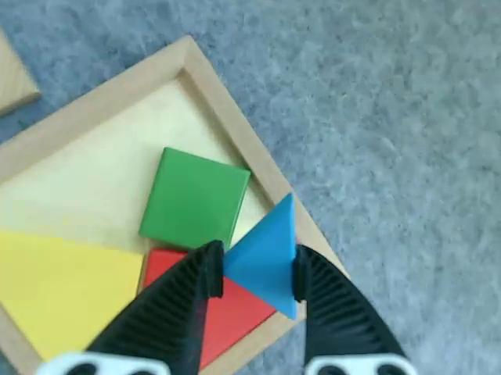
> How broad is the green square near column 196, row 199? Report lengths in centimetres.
About 3.5cm.
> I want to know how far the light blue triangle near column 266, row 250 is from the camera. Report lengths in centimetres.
11.1cm or so.
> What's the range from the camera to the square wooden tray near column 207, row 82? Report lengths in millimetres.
Estimated at 142mm.
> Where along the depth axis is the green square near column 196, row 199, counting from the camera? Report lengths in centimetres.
13.8cm from the camera.
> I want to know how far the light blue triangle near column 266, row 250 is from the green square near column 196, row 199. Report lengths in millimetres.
Somewhere around 41mm.
